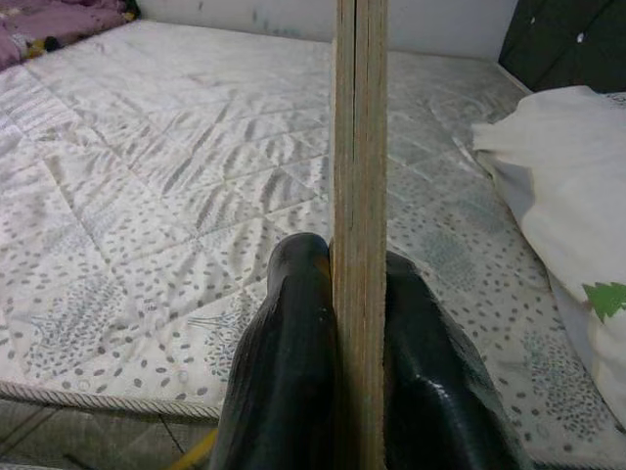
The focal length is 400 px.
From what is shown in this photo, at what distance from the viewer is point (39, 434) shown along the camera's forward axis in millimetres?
313

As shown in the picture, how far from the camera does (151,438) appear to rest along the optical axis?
0.31 meters

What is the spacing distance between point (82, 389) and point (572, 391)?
432 millimetres

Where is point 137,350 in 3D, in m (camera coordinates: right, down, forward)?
(-0.158, 0.102, 0.349)

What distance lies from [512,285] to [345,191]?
0.47 meters

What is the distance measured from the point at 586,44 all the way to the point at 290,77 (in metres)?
0.70

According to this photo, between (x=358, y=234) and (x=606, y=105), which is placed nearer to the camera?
(x=358, y=234)

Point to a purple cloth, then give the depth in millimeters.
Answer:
(49, 20), 1106 millimeters

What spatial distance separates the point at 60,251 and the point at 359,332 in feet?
1.55

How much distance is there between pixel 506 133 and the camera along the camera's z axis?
2.111ft

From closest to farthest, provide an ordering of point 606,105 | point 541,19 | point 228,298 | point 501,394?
point 501,394
point 228,298
point 606,105
point 541,19

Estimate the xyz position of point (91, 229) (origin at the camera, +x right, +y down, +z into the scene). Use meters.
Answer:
(-0.267, -0.007, 0.469)

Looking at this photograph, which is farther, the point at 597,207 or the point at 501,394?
the point at 597,207

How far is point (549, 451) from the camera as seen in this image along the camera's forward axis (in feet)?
1.04

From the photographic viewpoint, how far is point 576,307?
16.19 inches

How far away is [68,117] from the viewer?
2.312ft

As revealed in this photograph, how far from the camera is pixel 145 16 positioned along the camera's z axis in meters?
1.37

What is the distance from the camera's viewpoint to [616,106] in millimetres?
532
